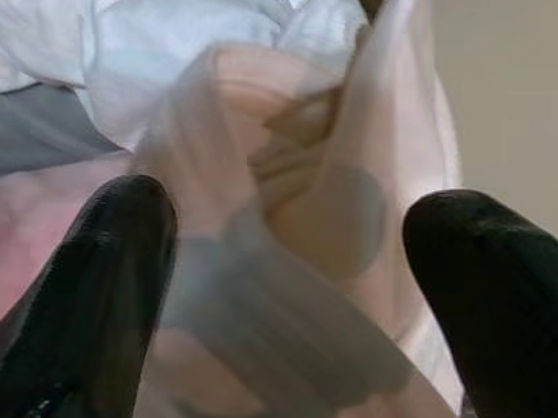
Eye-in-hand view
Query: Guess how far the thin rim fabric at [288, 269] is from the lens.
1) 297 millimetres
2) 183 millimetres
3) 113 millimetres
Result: 3)
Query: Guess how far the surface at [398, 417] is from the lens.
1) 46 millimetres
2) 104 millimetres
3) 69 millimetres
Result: 2)
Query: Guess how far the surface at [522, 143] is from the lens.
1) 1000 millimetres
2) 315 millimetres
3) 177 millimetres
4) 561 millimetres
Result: 2)
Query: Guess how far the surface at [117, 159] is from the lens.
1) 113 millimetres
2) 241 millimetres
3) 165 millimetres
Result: 2)
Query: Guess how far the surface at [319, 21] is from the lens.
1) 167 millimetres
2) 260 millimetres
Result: 1)
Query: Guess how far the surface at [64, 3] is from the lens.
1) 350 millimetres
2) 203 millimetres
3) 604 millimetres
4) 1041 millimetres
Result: 2)
